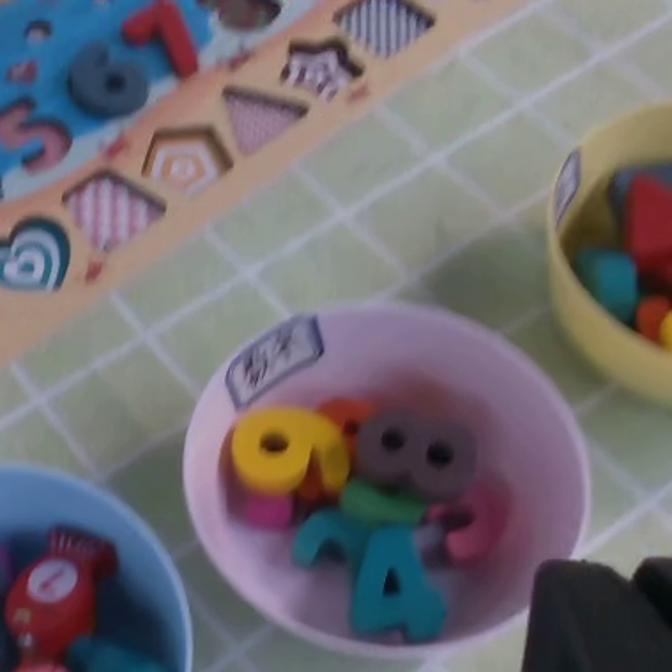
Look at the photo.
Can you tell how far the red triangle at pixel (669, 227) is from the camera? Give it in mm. about 376 millimeters
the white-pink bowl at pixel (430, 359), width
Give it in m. about 0.118 meters
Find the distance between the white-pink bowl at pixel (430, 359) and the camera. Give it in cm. about 36.1 centimeters
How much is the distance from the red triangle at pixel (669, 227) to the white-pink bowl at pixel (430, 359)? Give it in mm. about 98 millimeters
